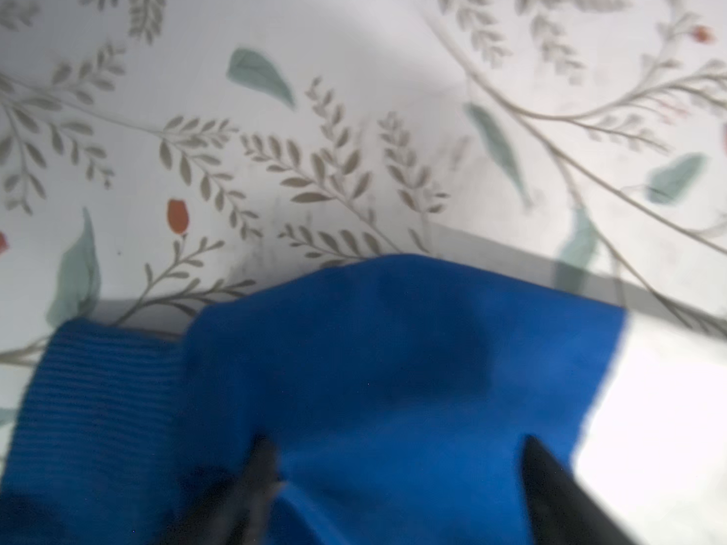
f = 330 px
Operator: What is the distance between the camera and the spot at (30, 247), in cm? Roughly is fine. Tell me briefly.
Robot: Relative to the camera, the spot at (30, 247) sits at a depth of 11 centimetres.
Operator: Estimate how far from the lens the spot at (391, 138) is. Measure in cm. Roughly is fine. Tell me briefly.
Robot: From where the picture was taken, the spot at (391, 138) is about 11 centimetres away.
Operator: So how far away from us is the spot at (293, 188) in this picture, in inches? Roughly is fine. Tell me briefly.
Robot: In this image, the depth of the spot at (293, 188) is roughly 4 inches.
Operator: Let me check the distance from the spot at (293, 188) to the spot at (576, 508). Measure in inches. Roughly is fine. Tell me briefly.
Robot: The straight-line distance between the spot at (293, 188) and the spot at (576, 508) is 4 inches.
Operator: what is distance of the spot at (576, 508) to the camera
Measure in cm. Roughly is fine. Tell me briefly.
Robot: The spot at (576, 508) has a depth from the camera of 6 centimetres.
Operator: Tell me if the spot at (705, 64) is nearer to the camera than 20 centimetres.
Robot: yes
